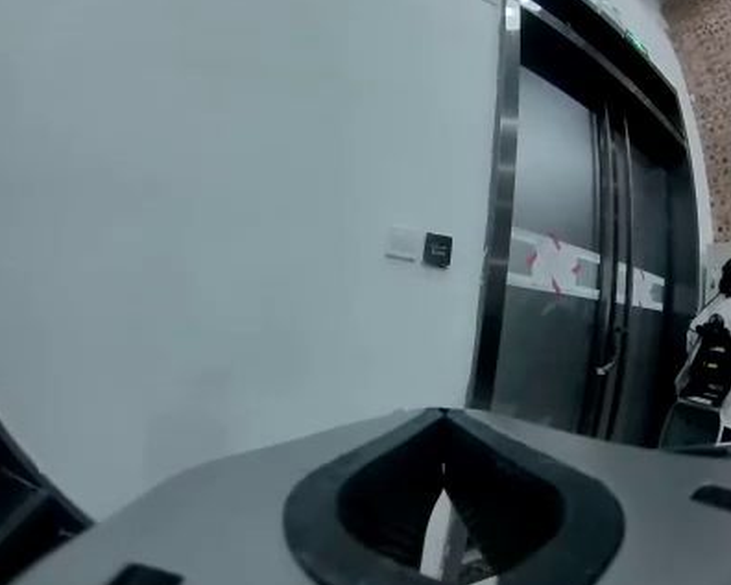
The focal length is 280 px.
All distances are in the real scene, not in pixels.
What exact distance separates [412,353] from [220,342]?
484 millimetres

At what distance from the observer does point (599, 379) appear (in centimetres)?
110.8

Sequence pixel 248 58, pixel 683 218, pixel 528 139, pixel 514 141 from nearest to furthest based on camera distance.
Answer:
1. pixel 248 58
2. pixel 514 141
3. pixel 528 139
4. pixel 683 218

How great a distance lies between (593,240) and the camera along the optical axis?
1098 millimetres

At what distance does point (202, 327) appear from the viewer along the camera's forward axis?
642mm

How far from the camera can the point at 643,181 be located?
3.762ft

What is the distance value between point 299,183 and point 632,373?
2.03 metres

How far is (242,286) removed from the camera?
2.169 ft

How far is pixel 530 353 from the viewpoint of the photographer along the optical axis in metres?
1.04

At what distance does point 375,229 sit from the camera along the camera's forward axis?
0.72m

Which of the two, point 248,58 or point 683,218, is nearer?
point 248,58

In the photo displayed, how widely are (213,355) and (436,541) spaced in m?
0.94

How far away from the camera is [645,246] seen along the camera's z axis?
1164 mm

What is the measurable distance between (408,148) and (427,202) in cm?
16.4

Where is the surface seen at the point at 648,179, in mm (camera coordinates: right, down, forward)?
(1847, -778, 1165)

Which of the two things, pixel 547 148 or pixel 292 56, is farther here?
pixel 547 148

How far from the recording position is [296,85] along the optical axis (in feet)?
2.15

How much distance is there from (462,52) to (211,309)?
110.2 centimetres

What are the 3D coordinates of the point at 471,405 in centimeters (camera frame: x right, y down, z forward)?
(30.5, 34.5, 76.3)

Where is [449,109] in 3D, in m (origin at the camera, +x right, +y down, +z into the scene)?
(0.236, -0.577, 0.746)

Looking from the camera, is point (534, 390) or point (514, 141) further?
point (534, 390)

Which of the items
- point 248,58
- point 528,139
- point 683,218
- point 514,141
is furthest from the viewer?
point 683,218

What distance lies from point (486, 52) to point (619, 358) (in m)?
1.70
